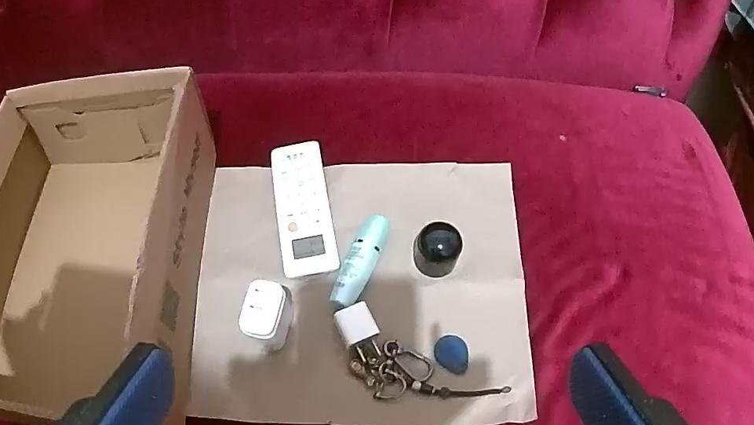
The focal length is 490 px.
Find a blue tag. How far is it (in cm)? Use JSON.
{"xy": [451, 354], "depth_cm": 37.8}
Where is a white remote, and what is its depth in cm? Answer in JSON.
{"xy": [304, 210], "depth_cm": 42.8}
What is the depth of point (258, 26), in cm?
52.9
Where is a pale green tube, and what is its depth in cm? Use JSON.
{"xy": [360, 258], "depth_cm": 39.9}
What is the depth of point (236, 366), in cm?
36.5
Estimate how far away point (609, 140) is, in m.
0.512
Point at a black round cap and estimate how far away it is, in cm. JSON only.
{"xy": [436, 248], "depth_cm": 39.0}
